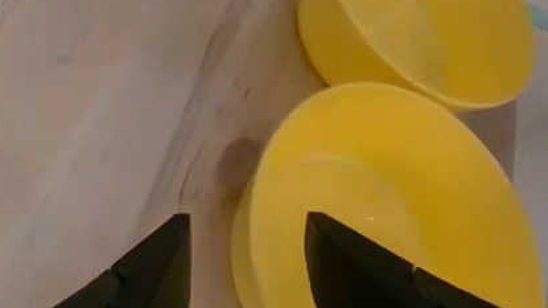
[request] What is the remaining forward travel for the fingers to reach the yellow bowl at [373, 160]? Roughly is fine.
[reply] approx. 0.08 m
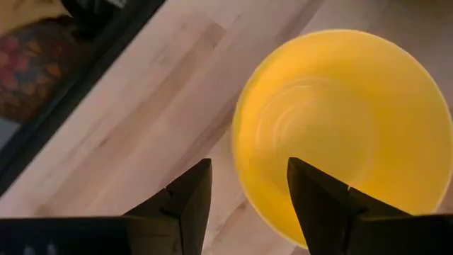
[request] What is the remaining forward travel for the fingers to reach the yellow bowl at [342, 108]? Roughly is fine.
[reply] approx. 0.06 m
